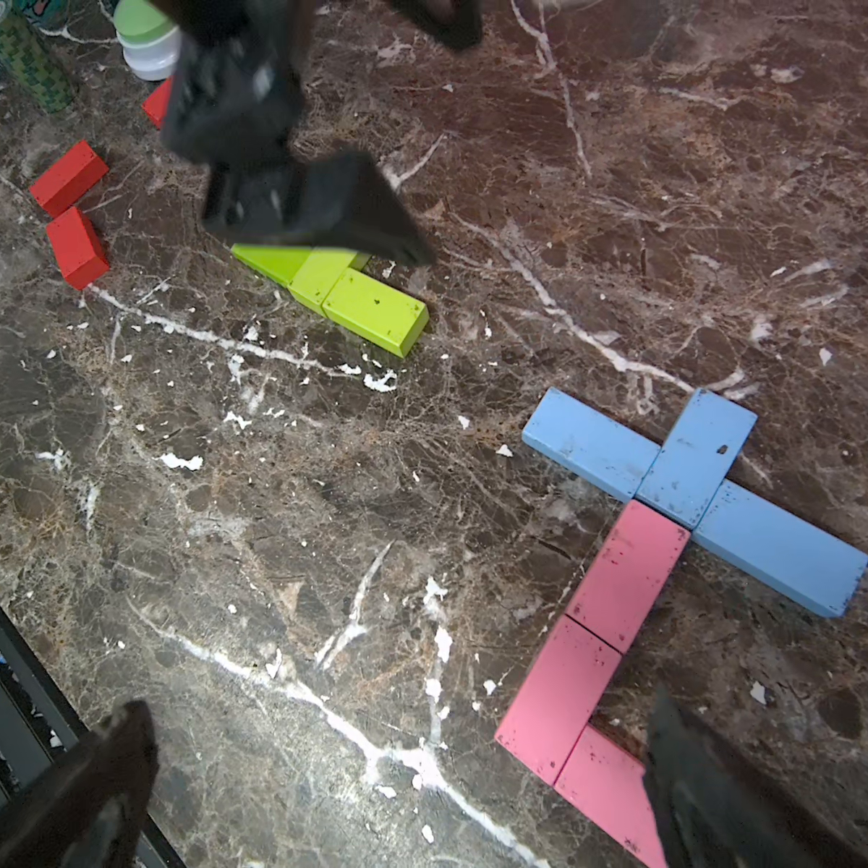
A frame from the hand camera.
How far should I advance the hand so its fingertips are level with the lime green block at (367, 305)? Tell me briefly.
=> I'd say 23.9 cm.
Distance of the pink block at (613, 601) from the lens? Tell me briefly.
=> Maybe 22.2 cm.
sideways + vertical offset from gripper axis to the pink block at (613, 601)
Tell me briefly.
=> It's 9.7 cm to the right and 7.0 cm down.
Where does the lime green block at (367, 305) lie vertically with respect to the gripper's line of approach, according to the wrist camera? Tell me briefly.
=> Shift 2.6 cm up to line up.
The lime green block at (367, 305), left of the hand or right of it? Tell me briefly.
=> Left.
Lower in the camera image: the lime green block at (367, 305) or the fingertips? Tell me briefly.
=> In the camera image, the fingertips appear lower than the lime green block at (367, 305).
